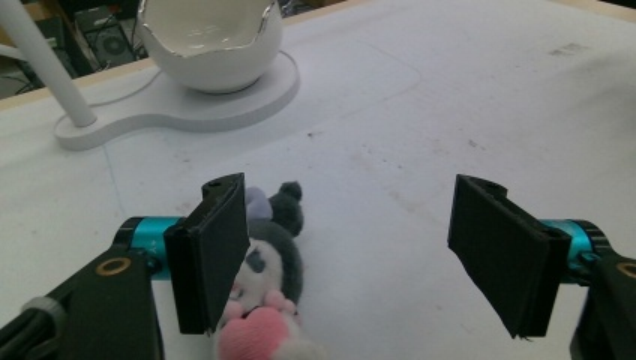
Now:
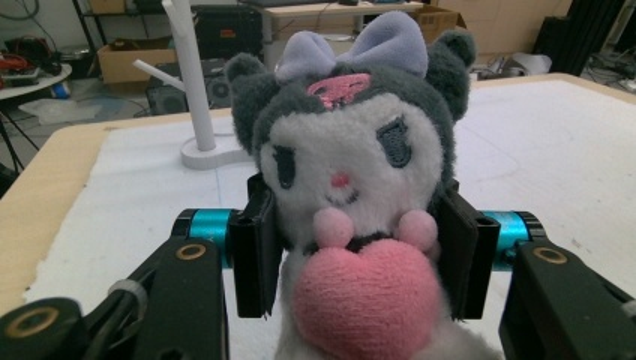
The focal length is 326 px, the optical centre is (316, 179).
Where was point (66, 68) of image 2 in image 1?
out of view
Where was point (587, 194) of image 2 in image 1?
[481, 93]
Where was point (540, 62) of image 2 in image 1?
out of view
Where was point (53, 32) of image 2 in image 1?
out of view
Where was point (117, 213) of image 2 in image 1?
out of view
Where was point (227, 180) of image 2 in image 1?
[118, 155]
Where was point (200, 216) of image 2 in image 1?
on the gripper
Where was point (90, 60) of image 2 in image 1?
out of view
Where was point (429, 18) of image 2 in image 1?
out of view
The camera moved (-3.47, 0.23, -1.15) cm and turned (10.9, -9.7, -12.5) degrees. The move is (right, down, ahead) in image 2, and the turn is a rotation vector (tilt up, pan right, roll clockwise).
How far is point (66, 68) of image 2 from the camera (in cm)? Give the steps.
Same point in image 1: out of view, so can't triangulate
Depth ≈ 243.3 cm
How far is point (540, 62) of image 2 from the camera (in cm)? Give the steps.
Same point in image 1: out of view, so can't triangulate
Depth ≈ 215.5 cm
